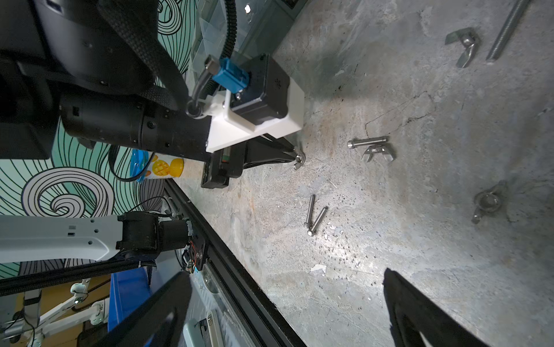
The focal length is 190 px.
- the silver screw at x=312, y=198 from gripper fingertips: 139 mm
- forward gripper travel left to the long screw at x=510, y=23: 92 mm
- Wrist image vertical direction from the gripper axis for the long screw at x=510, y=23: Up
